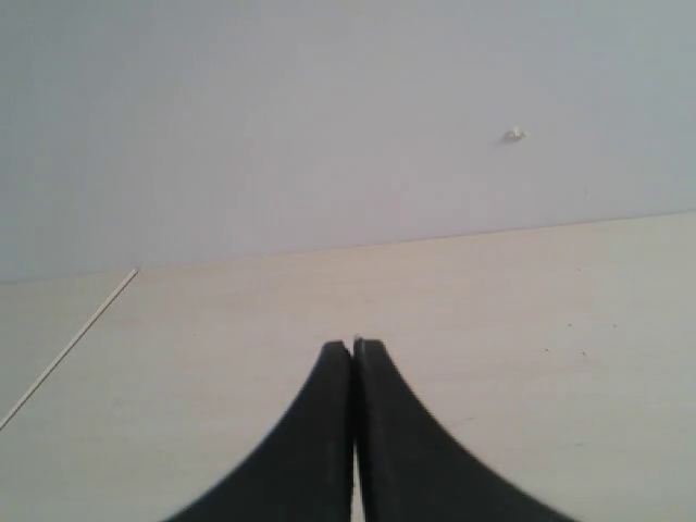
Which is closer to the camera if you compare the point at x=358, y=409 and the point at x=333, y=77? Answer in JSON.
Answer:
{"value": "point at x=358, y=409"}
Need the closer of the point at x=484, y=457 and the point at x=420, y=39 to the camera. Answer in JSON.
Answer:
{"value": "point at x=484, y=457"}
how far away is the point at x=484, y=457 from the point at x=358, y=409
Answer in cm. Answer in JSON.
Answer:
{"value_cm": 29.9}
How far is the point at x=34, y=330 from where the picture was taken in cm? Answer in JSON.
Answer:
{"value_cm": 61.2}
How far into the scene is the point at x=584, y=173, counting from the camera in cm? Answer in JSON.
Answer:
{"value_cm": 61.3}
